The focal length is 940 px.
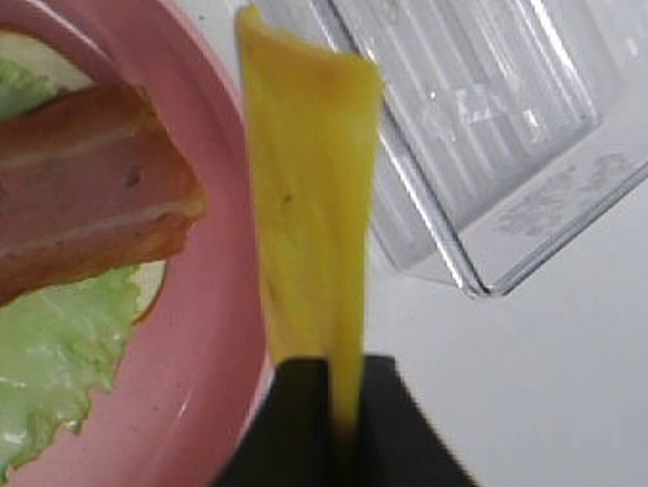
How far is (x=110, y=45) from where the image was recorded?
27.2cm

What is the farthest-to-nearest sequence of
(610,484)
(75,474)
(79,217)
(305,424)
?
(610,484) > (75,474) > (79,217) > (305,424)

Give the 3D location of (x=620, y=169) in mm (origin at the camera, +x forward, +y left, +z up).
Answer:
(336, -106, 26)

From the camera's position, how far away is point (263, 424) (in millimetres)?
99

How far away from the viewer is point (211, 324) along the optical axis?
285 mm

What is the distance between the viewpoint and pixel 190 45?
266 millimetres

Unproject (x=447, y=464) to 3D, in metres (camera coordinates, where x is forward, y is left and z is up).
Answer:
(0.092, -0.012, -0.021)

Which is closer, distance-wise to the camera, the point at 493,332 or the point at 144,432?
the point at 144,432

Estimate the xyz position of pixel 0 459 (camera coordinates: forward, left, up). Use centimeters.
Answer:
(24.3, 8.1, -5.4)

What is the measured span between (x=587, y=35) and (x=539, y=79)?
0.107 ft

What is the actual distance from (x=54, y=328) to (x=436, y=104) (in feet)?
0.537

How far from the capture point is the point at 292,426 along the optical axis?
0.099 meters

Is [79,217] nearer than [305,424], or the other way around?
[305,424]

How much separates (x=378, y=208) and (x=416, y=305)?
0.039 meters

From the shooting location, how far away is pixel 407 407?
4.05 inches

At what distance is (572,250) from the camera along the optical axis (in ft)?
1.239

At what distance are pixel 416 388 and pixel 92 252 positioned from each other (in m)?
0.139

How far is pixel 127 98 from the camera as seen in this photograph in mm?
253

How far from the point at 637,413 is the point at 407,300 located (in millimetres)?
121

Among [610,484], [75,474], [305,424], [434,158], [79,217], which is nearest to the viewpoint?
[305,424]

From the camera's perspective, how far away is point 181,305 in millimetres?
284

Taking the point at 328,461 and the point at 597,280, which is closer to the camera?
the point at 328,461

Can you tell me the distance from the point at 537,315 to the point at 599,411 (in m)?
0.048
